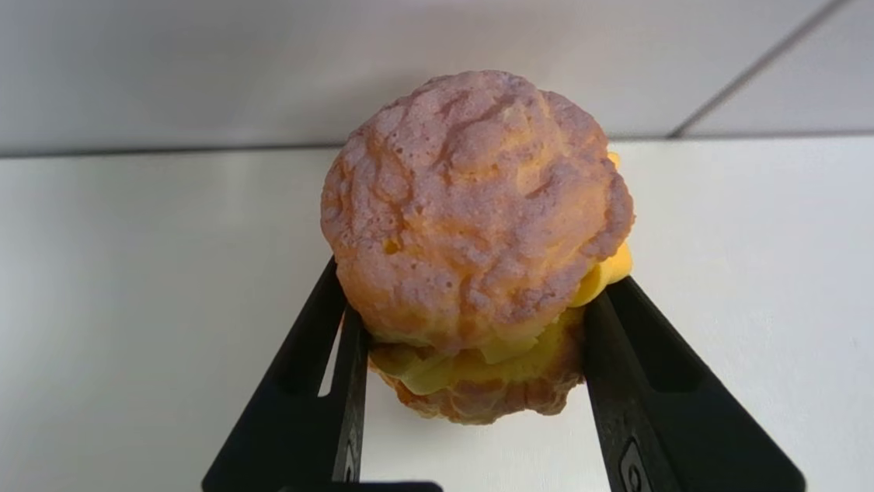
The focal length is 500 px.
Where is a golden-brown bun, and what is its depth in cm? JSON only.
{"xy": [478, 203], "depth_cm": 9.2}
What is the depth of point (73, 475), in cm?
17.2
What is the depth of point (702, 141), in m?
0.19
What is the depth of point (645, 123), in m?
0.18
